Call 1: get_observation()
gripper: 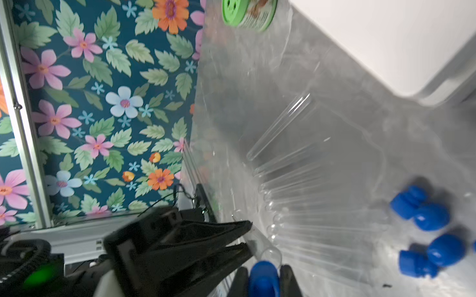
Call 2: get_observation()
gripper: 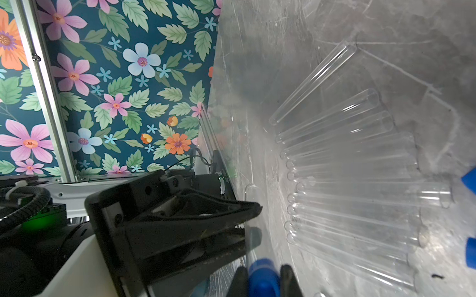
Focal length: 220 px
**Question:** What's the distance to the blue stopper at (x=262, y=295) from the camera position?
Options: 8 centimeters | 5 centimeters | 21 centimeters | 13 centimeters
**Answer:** 8 centimeters

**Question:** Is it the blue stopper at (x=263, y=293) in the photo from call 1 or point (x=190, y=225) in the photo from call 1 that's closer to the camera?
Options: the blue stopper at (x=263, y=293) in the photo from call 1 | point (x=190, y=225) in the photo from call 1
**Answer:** the blue stopper at (x=263, y=293) in the photo from call 1

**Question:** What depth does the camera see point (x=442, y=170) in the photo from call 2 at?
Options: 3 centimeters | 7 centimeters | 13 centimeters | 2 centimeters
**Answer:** 13 centimeters

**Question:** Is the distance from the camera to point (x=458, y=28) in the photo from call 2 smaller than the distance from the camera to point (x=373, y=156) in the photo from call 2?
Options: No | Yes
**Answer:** Yes

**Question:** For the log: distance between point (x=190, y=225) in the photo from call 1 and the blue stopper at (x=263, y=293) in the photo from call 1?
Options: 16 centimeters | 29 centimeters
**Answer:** 16 centimeters

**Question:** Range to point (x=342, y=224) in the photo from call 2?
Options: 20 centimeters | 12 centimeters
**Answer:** 20 centimeters

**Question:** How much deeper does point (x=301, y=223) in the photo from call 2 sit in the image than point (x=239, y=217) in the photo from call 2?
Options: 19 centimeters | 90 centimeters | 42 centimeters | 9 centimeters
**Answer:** 9 centimeters

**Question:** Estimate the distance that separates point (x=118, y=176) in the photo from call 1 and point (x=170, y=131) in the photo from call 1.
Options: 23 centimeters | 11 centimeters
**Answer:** 23 centimeters

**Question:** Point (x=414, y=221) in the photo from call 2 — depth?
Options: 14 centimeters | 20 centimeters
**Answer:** 14 centimeters

